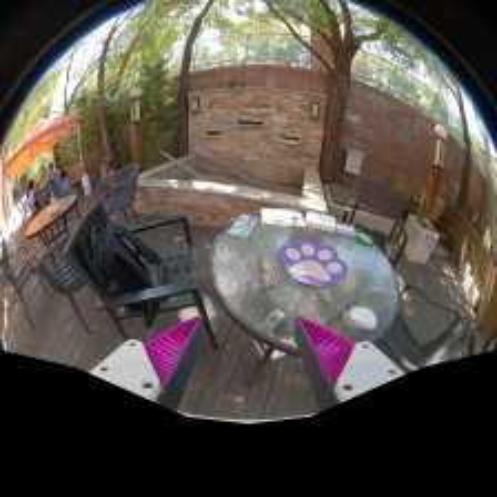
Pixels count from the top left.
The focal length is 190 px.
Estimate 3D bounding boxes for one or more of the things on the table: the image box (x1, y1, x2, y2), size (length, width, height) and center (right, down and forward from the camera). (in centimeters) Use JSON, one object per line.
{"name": "white computer mouse", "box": [348, 306, 377, 331], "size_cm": [9.8, 6.4, 3.0], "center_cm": [34.2, 21.2, 48.2]}

